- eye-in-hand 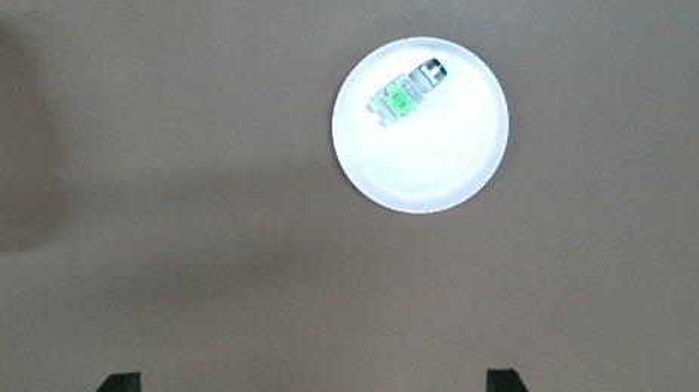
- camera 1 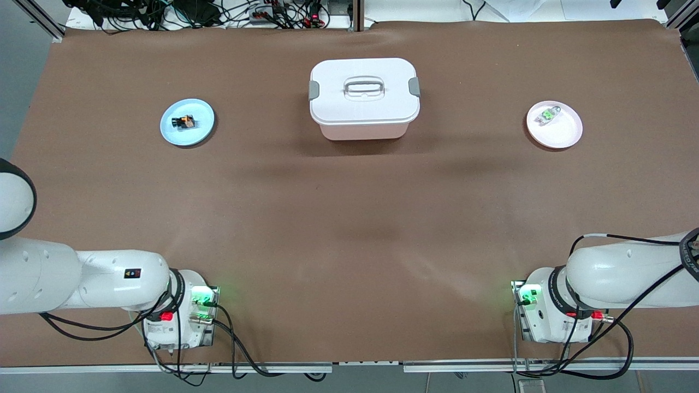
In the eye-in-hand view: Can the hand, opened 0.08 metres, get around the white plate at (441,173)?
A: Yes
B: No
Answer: B
